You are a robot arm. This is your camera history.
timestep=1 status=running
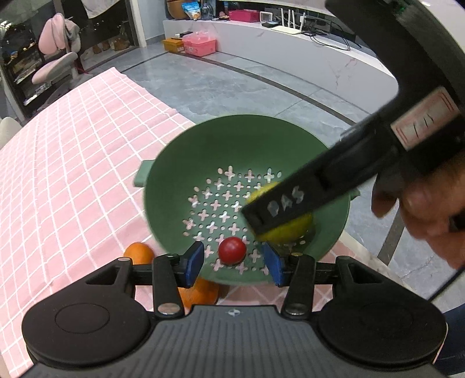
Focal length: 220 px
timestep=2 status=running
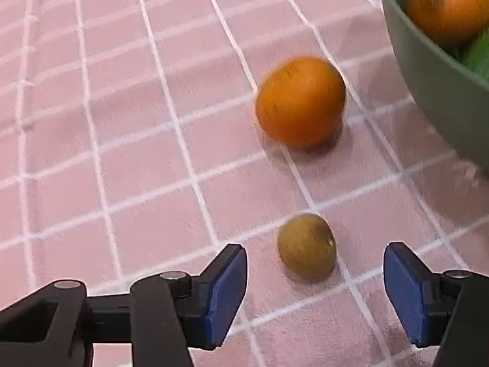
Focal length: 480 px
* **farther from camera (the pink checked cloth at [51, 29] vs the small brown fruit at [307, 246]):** The pink checked cloth.
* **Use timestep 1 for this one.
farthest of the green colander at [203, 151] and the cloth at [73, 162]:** The cloth.
